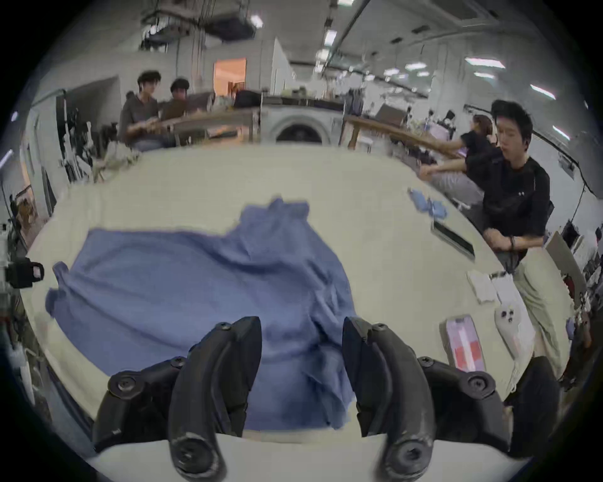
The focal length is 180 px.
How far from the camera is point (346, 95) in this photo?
116.2cm

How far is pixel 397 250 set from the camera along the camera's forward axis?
31.2cm

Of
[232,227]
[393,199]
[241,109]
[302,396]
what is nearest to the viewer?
[302,396]

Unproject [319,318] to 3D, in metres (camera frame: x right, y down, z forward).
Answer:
(0.021, 0.089, 0.195)

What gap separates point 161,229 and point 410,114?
6922mm

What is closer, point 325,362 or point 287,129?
point 325,362

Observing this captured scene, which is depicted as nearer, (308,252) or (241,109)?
(308,252)

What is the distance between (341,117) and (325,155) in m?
0.584

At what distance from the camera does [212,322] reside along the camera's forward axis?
189mm

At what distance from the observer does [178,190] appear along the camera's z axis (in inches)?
16.32

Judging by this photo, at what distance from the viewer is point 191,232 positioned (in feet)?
0.949

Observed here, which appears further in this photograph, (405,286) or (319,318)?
(405,286)

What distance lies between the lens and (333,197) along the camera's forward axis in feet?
1.423

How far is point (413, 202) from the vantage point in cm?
47.9

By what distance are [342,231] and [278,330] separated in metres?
0.219

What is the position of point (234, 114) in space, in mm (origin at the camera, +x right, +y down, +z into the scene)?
(-469, -891, 988)

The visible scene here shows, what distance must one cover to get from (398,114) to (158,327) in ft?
6.569

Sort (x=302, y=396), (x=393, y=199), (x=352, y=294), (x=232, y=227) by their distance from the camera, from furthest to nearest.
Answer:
(x=393, y=199) > (x=232, y=227) > (x=352, y=294) > (x=302, y=396)

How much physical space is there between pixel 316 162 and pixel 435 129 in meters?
1.561

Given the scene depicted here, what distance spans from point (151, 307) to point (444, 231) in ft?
2.078

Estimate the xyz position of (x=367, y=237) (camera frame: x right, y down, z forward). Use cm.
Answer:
(12.8, -0.7, 33.0)

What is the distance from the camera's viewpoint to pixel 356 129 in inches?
43.35

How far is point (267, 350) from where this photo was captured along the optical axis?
0.168 metres
